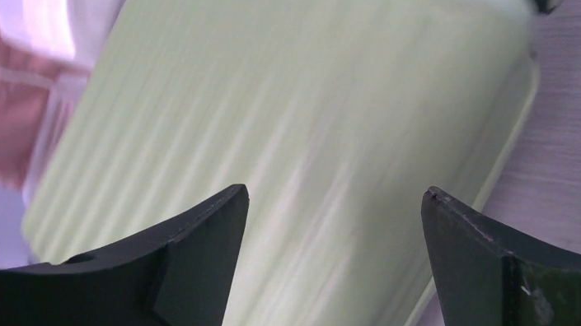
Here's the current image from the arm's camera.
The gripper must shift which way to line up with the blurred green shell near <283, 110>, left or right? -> left
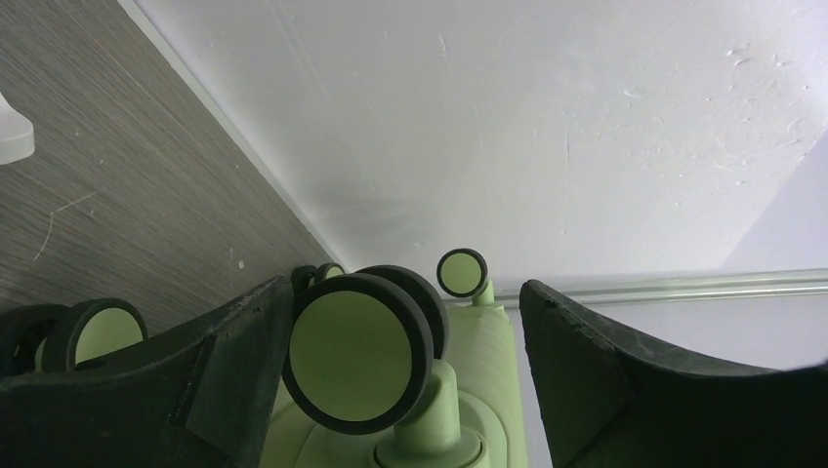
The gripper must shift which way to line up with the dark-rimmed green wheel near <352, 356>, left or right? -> left
